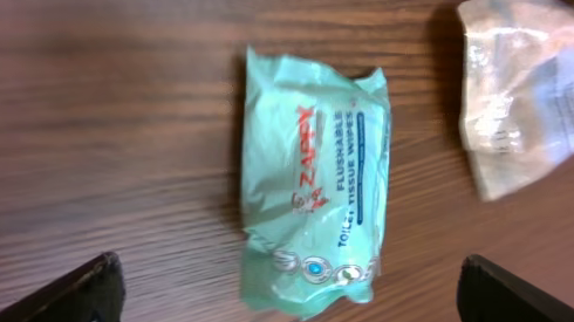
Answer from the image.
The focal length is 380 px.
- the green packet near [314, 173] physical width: 6.8 centimeters
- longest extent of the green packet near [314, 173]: 11.5 centimeters
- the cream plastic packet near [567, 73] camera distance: 20.9 centimeters
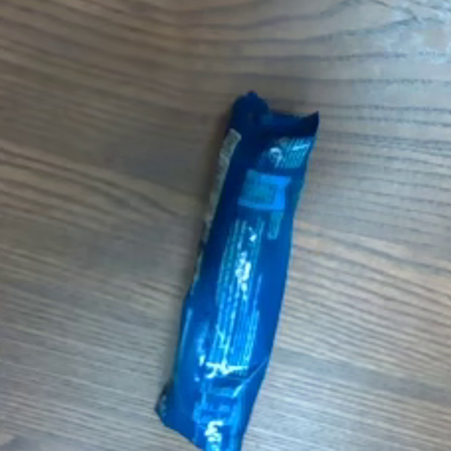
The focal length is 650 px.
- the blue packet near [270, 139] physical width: 4.4 centimeters
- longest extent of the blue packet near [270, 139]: 17.1 centimeters
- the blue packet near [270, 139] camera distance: 29.7 centimeters
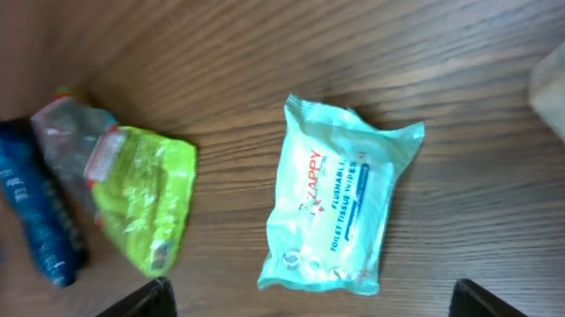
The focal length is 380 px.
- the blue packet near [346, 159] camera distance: 20.6 centimeters
